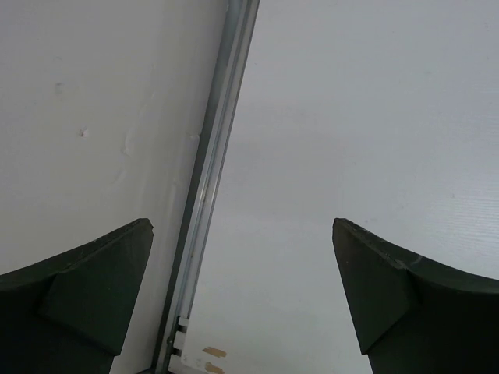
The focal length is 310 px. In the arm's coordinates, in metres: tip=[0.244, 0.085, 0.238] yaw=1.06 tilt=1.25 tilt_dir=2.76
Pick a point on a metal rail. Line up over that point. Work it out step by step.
Metal rail: at (210, 179)
Where the gripper would land: (320, 266)
Offset right in the image ≈ -0.149 m
Offset up in the image ≈ 0.132 m
Image right, in the arm's axes = (cos(yaw), sin(yaw)) = (cos(1.06), sin(1.06)) = (0.489, 0.872)
Image up, in the arm's axes = (-sin(yaw), cos(yaw)) = (-0.872, 0.489)
Move = offset right * image right + offset up * image up = -0.149 * (0.489, 0.872) + 0.132 * (-0.872, 0.489) = (-0.188, -0.065) m
Target = tip + move = (0.244, 0.085) + (-0.188, -0.065) = (0.056, 0.020) m
Distance to move = sqrt((-0.188)^2 + (-0.065)^2) = 0.199 m
Lined up to begin with (within 0.02 m)? 0.199 >= 0.02, so no
